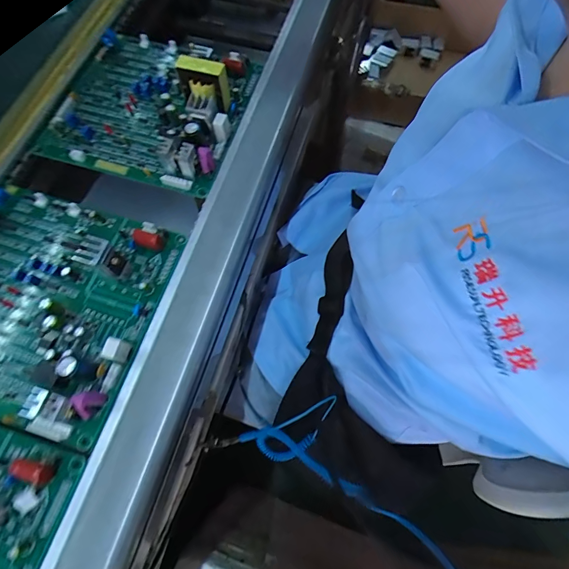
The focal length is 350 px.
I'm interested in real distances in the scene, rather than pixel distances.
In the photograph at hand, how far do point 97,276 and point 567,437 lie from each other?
0.322m

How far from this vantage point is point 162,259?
0.296 meters

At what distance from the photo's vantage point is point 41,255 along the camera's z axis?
29.3 cm

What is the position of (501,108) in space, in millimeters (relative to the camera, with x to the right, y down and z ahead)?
(105, -86, 169)

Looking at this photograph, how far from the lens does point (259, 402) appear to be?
0.413 m

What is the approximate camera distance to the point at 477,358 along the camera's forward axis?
17.4cm

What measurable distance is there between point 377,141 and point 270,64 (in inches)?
13.97

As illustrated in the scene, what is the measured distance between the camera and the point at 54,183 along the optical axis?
1.282ft

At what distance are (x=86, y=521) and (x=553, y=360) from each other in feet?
0.917

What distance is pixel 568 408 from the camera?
0.150 m

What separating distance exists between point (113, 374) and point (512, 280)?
261 mm

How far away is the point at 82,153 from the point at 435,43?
2.385 feet

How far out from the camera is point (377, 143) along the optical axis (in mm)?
667

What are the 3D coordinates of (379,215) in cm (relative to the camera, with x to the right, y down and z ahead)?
(6.9, -5.0, 25.1)

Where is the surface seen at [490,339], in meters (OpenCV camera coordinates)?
(0.103, 0.027, 0.172)

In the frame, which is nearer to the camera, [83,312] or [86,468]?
[86,468]

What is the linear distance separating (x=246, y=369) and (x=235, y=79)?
319 mm

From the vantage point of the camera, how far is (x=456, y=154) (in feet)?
0.659

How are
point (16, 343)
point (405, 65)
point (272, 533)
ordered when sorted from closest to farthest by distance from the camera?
point (16, 343) → point (272, 533) → point (405, 65)

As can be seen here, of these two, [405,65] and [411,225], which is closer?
[411,225]

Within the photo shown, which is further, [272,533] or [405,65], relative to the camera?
[405,65]

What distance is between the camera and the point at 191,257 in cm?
28.1

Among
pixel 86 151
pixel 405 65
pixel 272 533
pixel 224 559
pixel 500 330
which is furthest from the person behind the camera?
pixel 405 65
